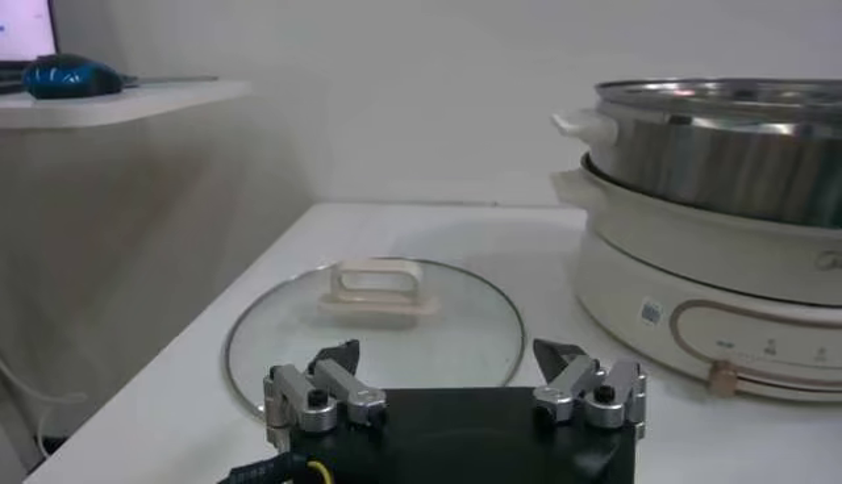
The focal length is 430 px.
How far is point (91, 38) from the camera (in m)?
0.689
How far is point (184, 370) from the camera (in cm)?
37.3
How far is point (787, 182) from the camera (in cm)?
26.6
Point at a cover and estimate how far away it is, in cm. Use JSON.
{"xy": [375, 322], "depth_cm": 43.1}
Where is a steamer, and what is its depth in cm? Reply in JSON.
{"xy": [711, 197], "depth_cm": 29.5}
